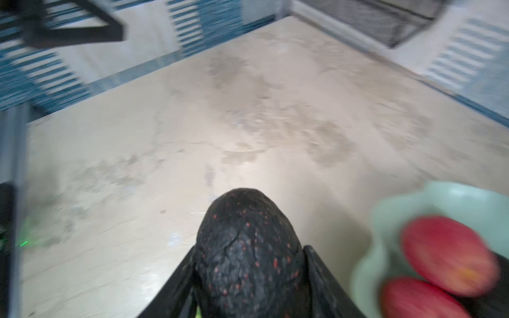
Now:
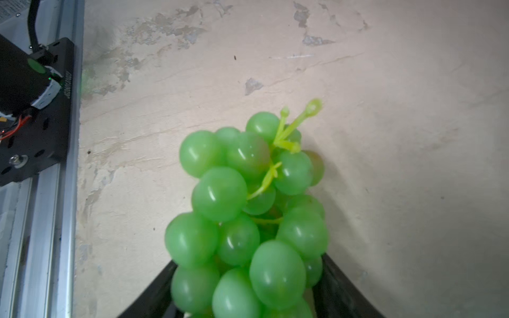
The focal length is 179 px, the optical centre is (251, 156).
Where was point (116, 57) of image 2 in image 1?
[61, 204]
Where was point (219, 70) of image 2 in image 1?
[150, 223]
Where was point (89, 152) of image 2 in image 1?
[32, 313]
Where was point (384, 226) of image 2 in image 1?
out of view
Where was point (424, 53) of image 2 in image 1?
hidden
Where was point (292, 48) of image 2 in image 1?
[202, 204]
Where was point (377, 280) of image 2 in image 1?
out of view
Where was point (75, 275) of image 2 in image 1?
out of view
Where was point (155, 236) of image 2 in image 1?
out of view
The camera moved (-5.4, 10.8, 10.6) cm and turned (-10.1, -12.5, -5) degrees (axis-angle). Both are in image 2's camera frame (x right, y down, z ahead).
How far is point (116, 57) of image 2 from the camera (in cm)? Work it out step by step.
In image 1: (61, 204)
Lens distortion: small, but non-square pixels can throw off triangulation
Estimated depth ≈ 22.2 cm
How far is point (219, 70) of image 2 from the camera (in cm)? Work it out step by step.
In image 1: (150, 223)
Lens distortion: small, but non-square pixels can throw off triangulation
Estimated depth ≈ 17.5 cm
